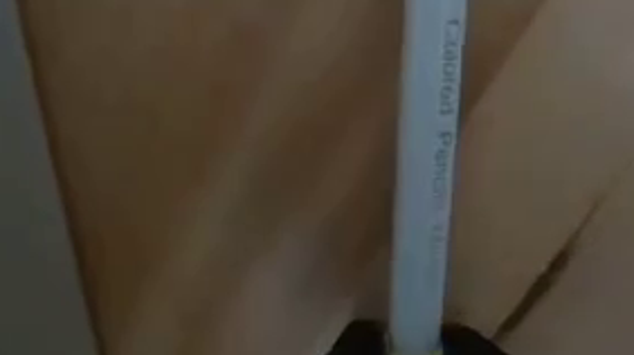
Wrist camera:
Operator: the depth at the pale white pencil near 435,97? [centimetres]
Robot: Around 7.5 centimetres.
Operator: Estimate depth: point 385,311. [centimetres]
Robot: Roughly 8.8 centimetres.
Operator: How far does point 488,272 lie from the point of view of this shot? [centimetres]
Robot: It's roughly 8.5 centimetres from the lens.
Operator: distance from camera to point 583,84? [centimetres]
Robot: Depth: 7.6 centimetres.
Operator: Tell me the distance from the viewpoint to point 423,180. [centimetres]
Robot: Depth: 7.8 centimetres.
